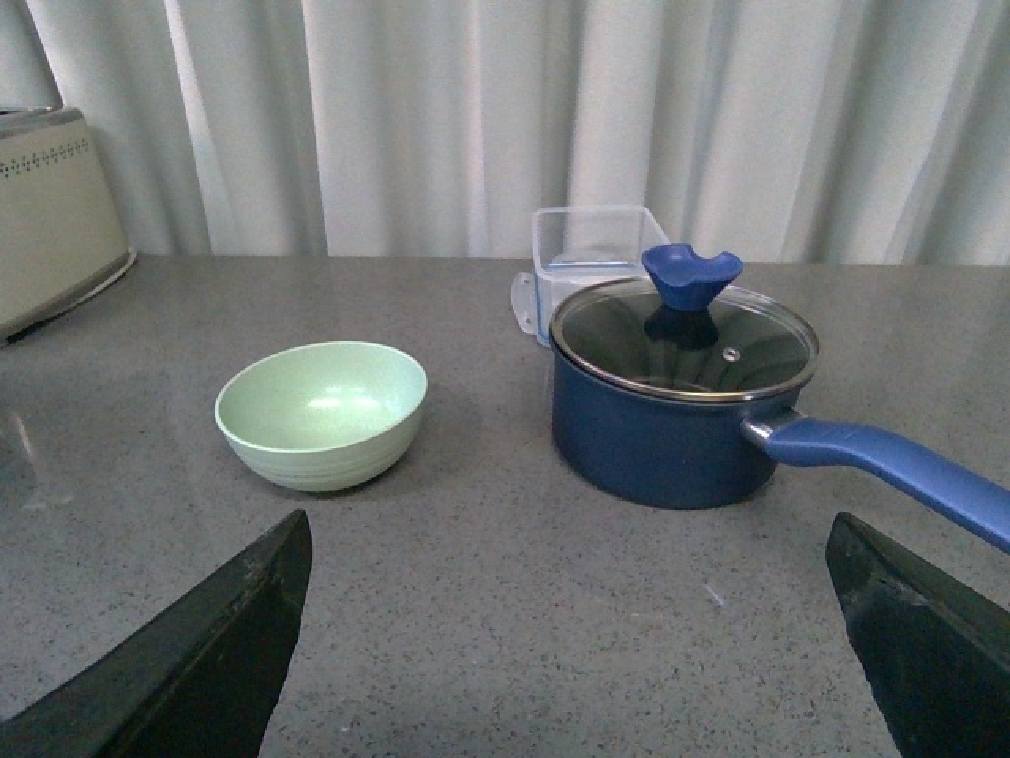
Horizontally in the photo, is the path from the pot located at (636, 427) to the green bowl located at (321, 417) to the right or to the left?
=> Left.
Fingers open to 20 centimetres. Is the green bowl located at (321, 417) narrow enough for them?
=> Yes.
